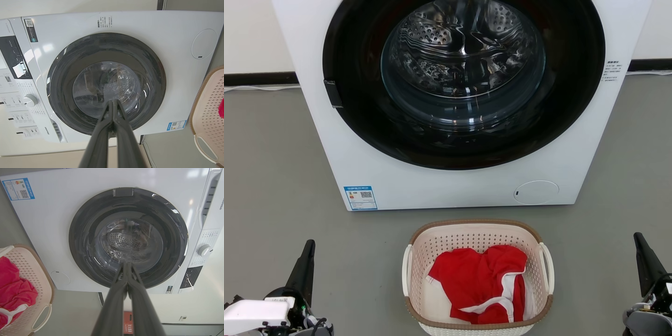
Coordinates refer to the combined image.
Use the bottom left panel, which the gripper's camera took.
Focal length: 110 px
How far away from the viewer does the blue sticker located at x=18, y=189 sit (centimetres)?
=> 45
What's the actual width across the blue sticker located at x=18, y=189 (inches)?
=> 3
